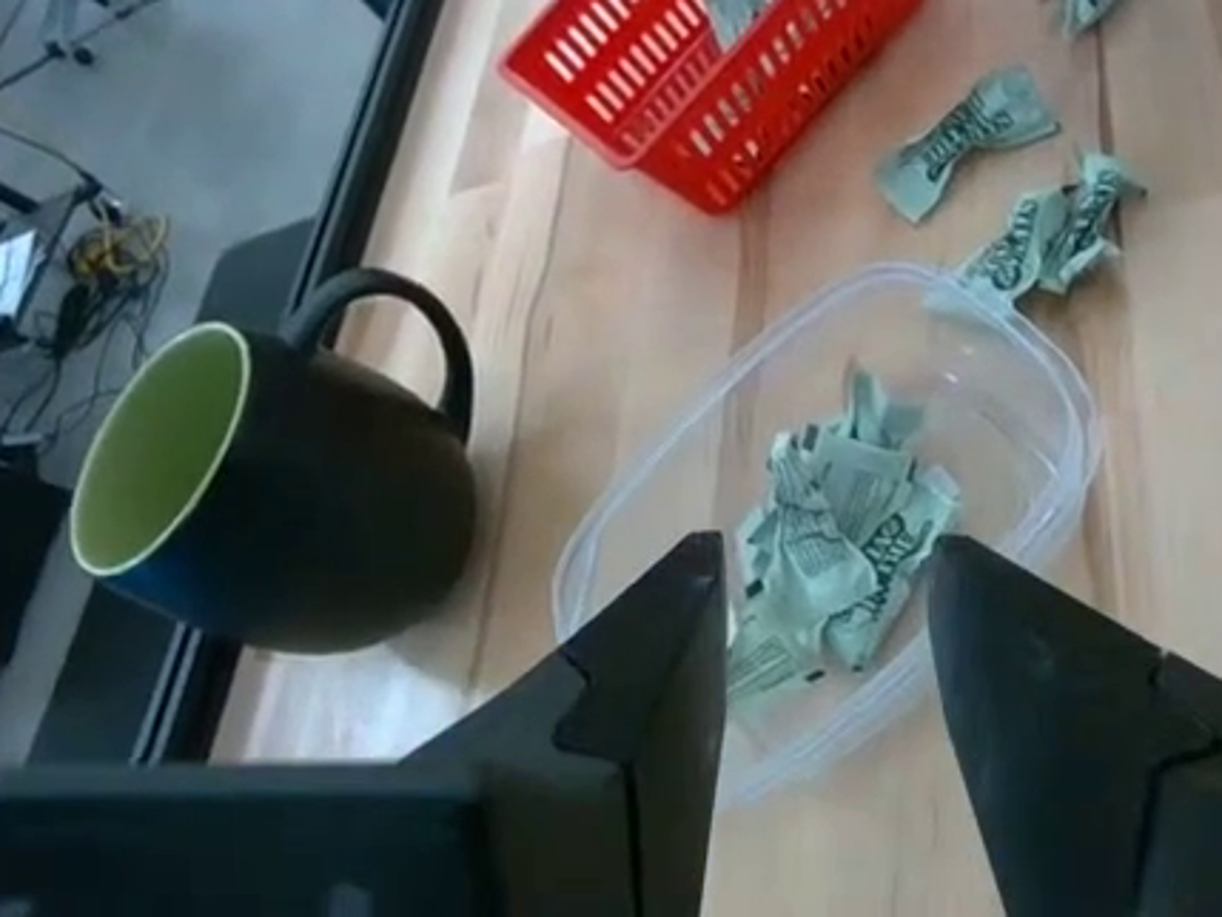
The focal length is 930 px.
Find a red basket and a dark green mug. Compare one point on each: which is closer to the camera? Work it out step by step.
Red basket: pixel (690, 109), depth ≈ 30.5 cm
Dark green mug: pixel (277, 494), depth ≈ 27.1 cm
Comparison: 27.1 < 30.5
Closer: dark green mug
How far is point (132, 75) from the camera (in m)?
3.21
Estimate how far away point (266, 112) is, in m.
2.57
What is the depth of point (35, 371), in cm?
262.7
